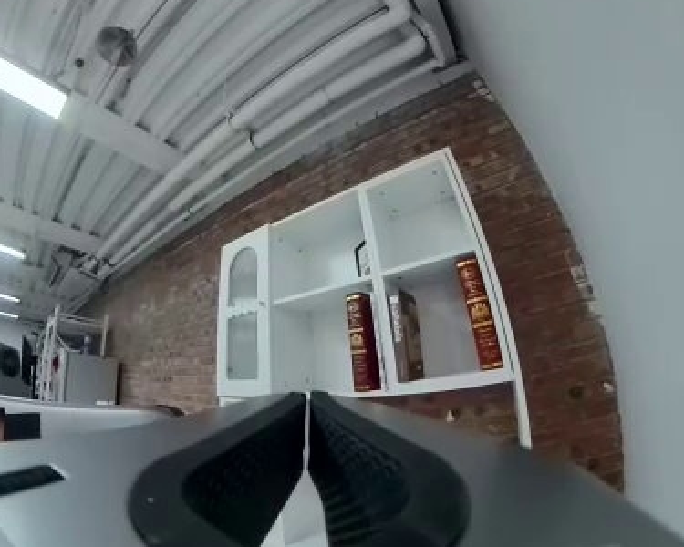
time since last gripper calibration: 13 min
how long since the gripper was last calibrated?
13 min
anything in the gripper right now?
no, looks empty
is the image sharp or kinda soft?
a bit soft and grainy
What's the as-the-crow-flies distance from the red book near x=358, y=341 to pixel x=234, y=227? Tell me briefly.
Straight-line distance, the red book near x=358, y=341 to pixel x=234, y=227: 133 centimetres.
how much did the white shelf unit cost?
Can't tell the price of the shelf unit from a photo.
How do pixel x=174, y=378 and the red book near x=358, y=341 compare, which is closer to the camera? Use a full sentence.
Comparing pixel x=174, y=378 and the red book near x=358, y=341, the smaller distance from the camera belongs to the red book near x=358, y=341.
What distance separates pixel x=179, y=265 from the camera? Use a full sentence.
From the viewpoint of this photo, pixel x=179, y=265 is 200 centimetres away.
